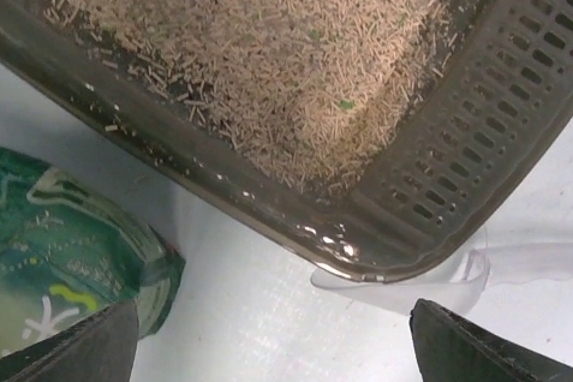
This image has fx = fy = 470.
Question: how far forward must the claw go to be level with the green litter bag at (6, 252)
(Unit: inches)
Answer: 2.2 inches

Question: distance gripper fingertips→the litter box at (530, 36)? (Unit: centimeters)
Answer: 20.8 centimeters

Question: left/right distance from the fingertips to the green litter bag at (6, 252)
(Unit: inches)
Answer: left: 4.9 inches

